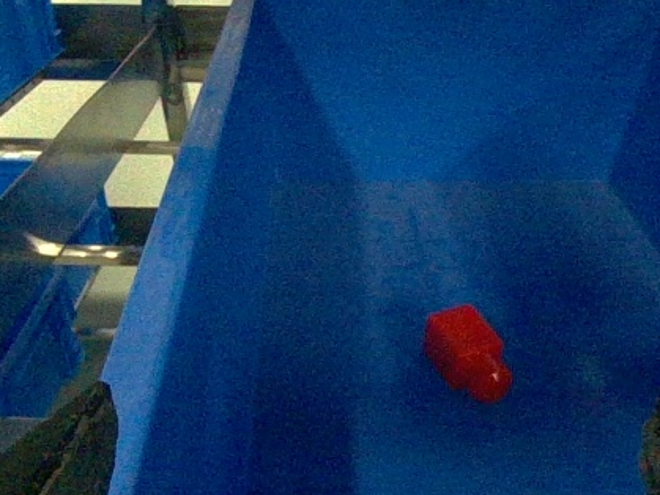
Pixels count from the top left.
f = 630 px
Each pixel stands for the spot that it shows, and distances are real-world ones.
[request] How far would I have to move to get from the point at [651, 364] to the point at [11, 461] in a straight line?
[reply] 0.417 m
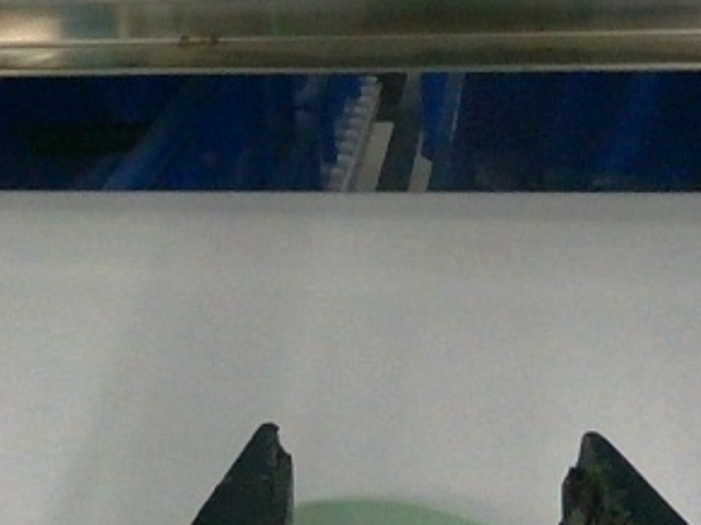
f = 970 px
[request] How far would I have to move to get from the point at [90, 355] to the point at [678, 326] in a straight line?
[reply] 0.244 m
